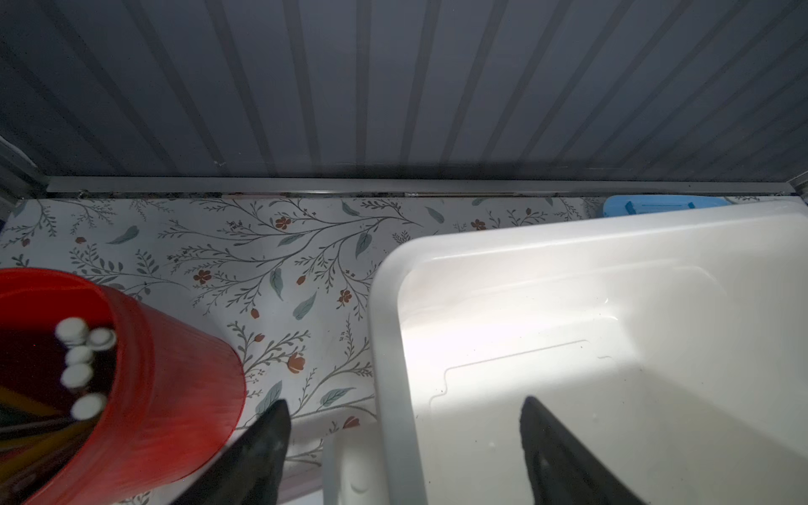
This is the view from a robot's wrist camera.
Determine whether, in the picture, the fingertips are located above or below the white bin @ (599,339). below
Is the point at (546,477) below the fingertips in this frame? yes
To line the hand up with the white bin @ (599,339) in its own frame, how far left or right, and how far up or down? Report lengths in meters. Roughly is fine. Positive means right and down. (0.21, 0.12)
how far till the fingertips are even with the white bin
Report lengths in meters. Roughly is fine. 0.17
